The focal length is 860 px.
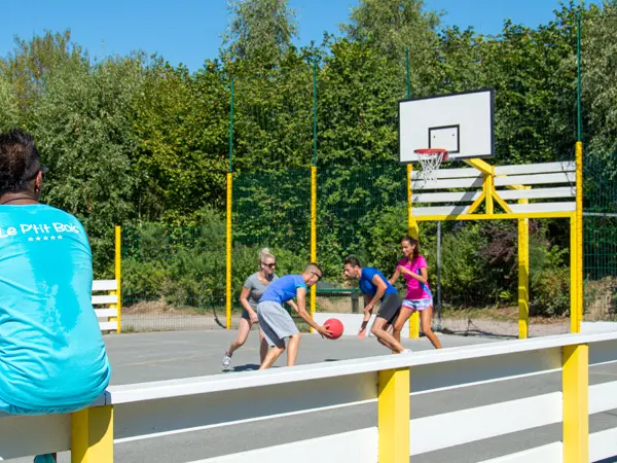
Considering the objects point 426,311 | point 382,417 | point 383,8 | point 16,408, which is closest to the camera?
point 16,408

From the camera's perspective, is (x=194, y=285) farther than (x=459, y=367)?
Yes

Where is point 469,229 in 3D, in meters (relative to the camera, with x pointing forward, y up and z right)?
(20.73, 0.04, 3.86)

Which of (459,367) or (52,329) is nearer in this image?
(52,329)

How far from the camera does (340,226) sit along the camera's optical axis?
18489 mm

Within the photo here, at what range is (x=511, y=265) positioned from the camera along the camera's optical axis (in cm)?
1944

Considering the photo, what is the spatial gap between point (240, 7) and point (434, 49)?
26.8 meters

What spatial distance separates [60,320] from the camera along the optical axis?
276 centimetres

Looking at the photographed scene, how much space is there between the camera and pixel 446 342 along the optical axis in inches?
647

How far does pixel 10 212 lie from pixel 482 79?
1809cm

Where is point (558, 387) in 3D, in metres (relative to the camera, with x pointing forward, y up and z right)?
(9.49, -1.71, 2.74)

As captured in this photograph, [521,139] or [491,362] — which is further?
[521,139]

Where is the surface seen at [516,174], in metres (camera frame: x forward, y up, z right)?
(16.72, 1.10, 4.02)

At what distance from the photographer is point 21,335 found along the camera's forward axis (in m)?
2.70

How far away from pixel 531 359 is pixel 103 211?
2655 centimetres

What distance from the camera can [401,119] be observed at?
58.2ft

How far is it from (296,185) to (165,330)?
14.6 feet

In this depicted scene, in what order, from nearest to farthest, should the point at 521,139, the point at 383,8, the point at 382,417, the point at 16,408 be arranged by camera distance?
the point at 16,408 < the point at 382,417 < the point at 521,139 < the point at 383,8

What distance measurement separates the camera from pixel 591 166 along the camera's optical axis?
16.4 metres

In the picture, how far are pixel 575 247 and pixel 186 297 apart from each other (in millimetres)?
8834

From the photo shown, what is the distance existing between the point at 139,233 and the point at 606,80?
466 inches

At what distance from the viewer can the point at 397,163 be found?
19567 mm

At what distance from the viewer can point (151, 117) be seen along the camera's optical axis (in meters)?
31.3
